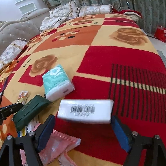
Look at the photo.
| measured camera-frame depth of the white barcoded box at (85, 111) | 10.7 cm. |
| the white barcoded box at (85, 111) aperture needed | 3.1 cm. |
